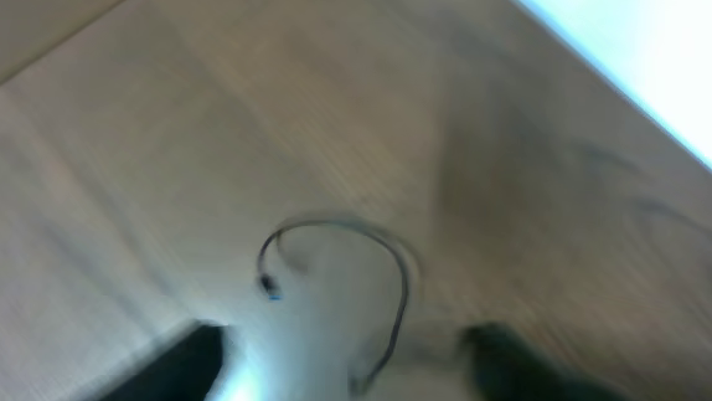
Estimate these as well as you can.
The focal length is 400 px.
Give me the direct distance from the spot at pixel (393, 185) to the spot at pixel (658, 18). Give it in centimeters. 32.2 cm.
Compare the depth of the spot at pixel (400, 72) and the spot at pixel (127, 353). Which is farther? The spot at pixel (400, 72).
What's the depth to the spot at pixel (658, 18) (centimeters)? 41.7 cm.
What depth would a depth sensor at the camera report for the spot at pixel (333, 152) (centimeters)? 45.6 cm.
From the camera, how far is the spot at pixel (393, 185) (centimeters)? 45.2 cm.
